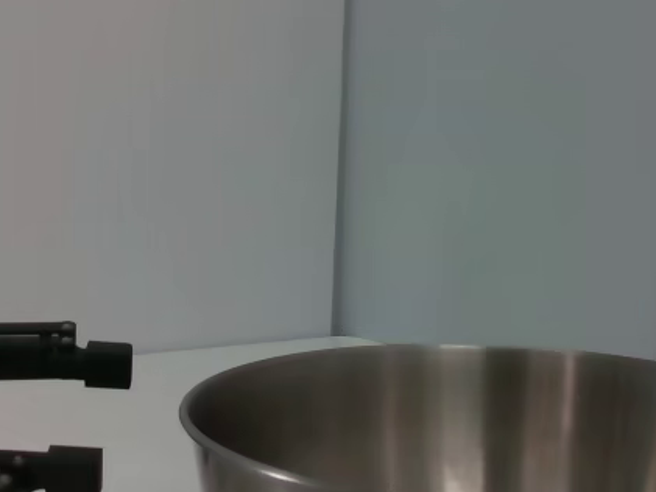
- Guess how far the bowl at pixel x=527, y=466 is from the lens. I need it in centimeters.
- 39.1 cm
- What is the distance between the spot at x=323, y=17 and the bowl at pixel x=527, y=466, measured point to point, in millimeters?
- 648 mm
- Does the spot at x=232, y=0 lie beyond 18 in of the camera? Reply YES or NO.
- YES
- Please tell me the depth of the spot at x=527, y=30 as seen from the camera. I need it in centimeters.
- 77.7 cm
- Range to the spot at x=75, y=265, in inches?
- 33.4 in
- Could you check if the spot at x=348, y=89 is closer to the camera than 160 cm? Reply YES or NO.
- YES
